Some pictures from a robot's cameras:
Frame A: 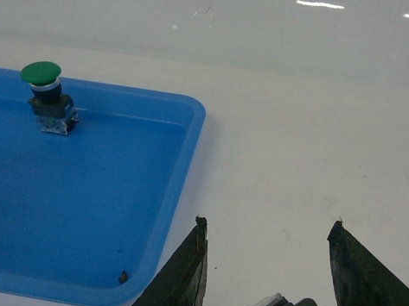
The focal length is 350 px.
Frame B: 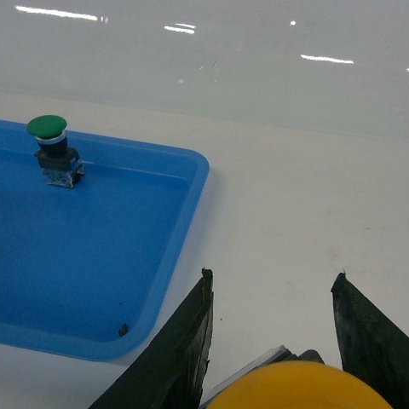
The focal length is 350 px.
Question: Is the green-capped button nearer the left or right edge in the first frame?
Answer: Left.

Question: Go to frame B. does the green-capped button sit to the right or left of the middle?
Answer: Left.

